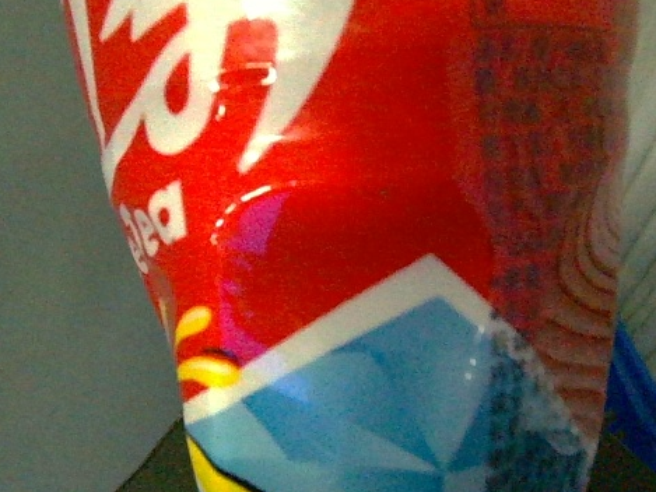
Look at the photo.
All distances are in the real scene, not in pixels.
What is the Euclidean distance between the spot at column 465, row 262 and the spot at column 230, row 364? 2.9 cm
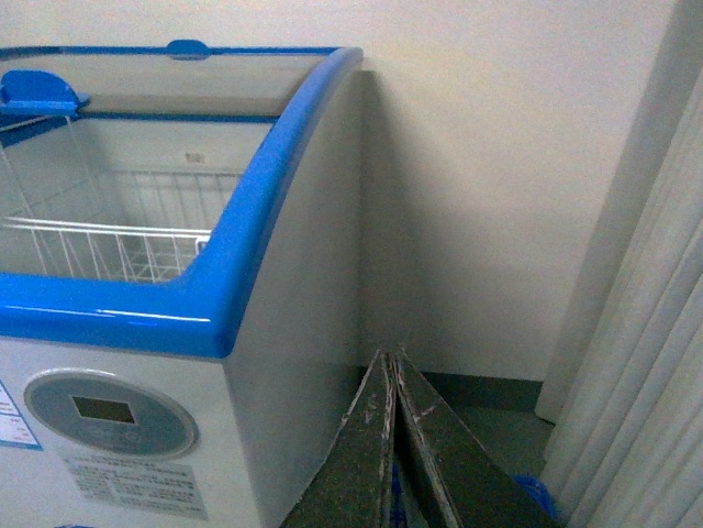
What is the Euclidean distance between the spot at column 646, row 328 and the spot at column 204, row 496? 54.8 cm
